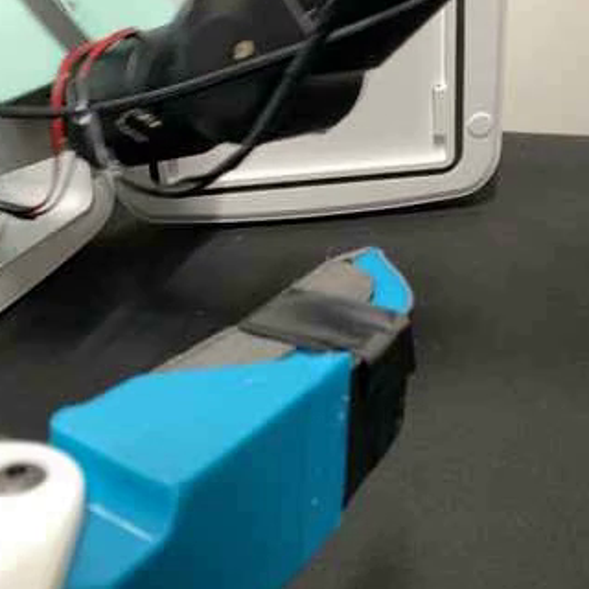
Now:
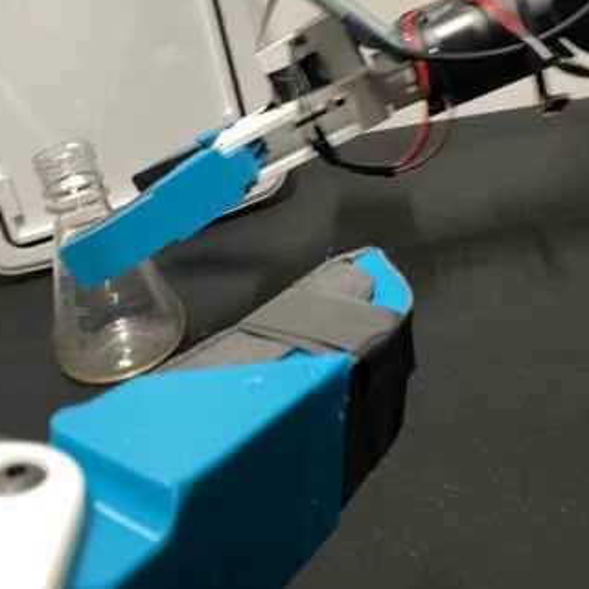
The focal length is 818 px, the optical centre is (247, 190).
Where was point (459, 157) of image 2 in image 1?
out of view
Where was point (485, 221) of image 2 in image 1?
out of view
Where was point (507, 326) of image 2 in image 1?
out of view
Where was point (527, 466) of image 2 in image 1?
out of view
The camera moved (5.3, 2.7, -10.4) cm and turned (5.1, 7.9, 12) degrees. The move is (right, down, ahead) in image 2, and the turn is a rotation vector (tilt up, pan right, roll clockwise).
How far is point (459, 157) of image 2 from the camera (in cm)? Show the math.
Same point in image 1: out of view, so can't triangulate
Depth ≈ 67.9 cm
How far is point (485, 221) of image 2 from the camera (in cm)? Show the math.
Same point in image 1: out of view, so can't triangulate
Depth ≈ 55.2 cm
